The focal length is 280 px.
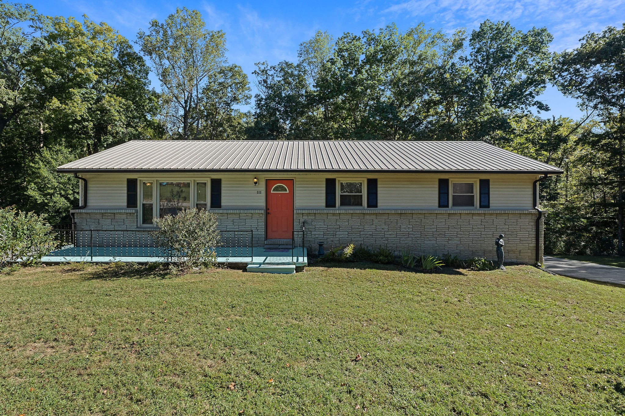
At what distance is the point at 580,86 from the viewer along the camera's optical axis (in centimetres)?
1727

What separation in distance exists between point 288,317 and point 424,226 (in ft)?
21.8

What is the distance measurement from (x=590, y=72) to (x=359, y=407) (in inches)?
941

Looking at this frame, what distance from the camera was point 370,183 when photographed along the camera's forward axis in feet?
32.2

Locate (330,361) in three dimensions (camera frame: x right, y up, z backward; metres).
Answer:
(0.23, -1.99, -3.57)

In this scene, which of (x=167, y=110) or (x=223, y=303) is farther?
(x=167, y=110)

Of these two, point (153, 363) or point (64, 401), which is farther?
point (153, 363)

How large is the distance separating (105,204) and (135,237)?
63.3 inches

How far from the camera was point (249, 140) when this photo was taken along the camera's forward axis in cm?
1326

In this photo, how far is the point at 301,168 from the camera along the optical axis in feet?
30.7

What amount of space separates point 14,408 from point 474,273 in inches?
369

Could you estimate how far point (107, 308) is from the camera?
16.5ft

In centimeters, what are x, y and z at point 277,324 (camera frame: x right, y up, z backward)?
(-57, -192, -455)

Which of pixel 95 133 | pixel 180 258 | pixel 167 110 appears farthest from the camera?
pixel 167 110

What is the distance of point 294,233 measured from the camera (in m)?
9.80

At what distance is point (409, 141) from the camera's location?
1373 centimetres

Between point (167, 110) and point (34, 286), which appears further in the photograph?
point (167, 110)

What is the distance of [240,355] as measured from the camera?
3.66m

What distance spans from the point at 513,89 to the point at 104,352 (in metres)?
25.7

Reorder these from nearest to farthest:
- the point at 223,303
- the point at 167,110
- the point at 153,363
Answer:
the point at 153,363
the point at 223,303
the point at 167,110

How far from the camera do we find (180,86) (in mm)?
23359

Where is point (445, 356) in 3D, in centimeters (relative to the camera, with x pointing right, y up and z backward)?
(180, -201, -373)

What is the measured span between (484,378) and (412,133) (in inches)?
775
